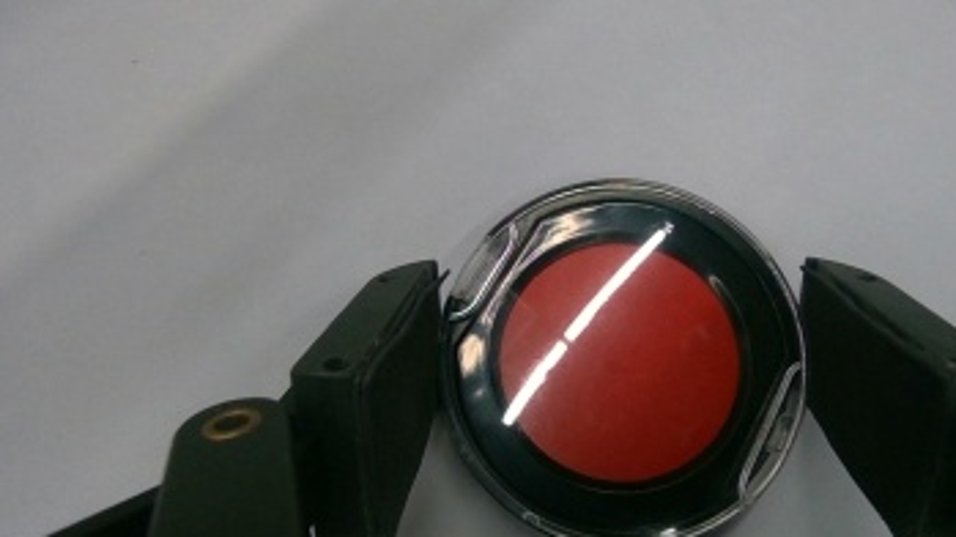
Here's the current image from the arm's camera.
Q1. Ignore everything else; how wide is the red disc in cm? Tell me briefly.
A1. About 3.4 centimeters, judging by the image.

Q2. Camera distance of the red disc in cm? Tell me briefly.
A2. Close to 8.7 centimeters.

